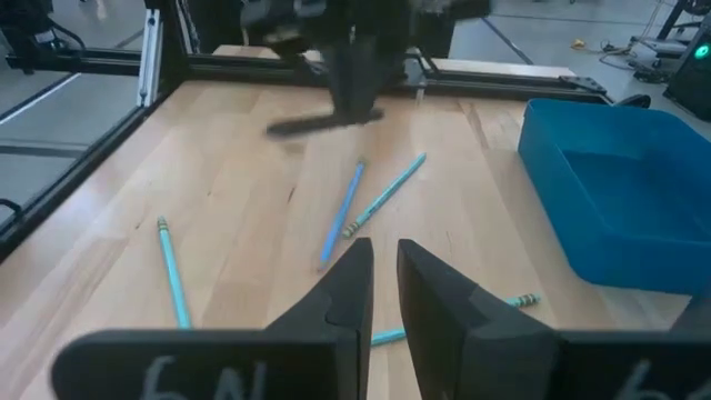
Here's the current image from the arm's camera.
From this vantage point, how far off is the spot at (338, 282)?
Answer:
7.2 centimeters
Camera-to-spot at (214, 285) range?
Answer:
29.8 centimeters
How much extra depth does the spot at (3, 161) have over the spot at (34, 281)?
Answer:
155.5 centimeters
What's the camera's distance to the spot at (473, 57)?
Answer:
320.5 centimeters
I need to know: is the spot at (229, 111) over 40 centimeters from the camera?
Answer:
Yes
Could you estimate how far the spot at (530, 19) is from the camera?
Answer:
430.6 centimeters
